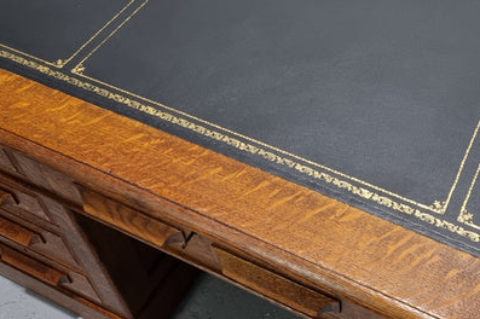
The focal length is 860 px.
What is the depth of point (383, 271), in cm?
108.3
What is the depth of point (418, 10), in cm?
140.8
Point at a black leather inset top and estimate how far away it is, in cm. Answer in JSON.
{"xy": [410, 69], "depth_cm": 130.9}
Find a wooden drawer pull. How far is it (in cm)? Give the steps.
Position in the image: (275, 285)
Endpoints: (212, 248), (336, 312)
Size in the image = √((336 − 212)² + (312 − 248)²) = 140 px
True size ≈ 19.7 cm
Depth = focal length × true size / size in the image = 860 × 19.7 / 140 = 121.0 cm
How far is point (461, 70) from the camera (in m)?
1.303
